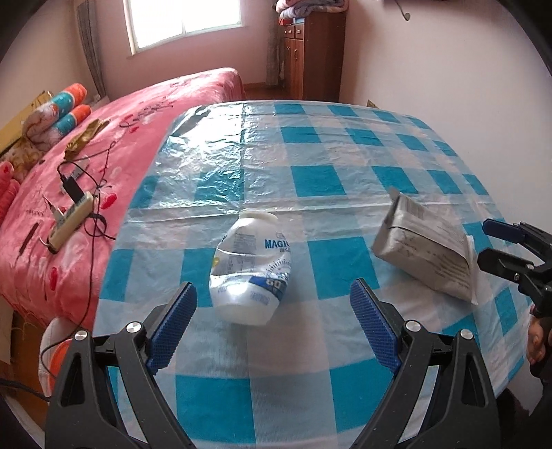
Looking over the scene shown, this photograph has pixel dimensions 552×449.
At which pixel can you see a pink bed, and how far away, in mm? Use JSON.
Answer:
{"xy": [104, 138], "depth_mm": 642}

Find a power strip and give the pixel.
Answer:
(69,221)

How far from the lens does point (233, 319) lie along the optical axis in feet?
0.425

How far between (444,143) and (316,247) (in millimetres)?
443

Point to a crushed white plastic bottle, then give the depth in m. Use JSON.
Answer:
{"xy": [250, 270], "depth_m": 0.151}

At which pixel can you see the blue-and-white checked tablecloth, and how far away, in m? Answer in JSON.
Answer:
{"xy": [310, 155], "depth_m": 0.270}

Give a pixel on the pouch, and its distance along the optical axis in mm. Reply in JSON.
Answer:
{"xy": [427, 248], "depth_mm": 156}

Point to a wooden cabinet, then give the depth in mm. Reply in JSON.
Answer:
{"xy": [313, 52], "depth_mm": 1124}

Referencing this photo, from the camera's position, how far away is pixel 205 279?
0.166 metres

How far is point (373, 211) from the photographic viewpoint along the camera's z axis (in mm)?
211

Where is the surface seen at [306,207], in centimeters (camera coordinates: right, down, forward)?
(3.4, -1.9, 21.4)

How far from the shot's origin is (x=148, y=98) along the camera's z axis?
94.0 cm

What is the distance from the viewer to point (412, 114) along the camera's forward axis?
2.287 ft

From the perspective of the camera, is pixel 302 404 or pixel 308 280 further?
pixel 308 280

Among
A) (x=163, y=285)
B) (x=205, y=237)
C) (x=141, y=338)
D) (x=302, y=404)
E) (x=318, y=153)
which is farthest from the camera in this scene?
(x=318, y=153)

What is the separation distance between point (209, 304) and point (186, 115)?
14.55 inches

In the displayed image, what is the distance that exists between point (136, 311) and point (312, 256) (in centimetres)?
16.2

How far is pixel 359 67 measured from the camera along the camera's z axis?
1003 mm

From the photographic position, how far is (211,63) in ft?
6.203

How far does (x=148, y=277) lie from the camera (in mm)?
163

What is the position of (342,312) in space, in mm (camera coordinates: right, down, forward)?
(54, 68, 149)

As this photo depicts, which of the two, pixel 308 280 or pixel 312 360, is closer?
pixel 312 360

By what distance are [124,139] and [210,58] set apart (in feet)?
6.824
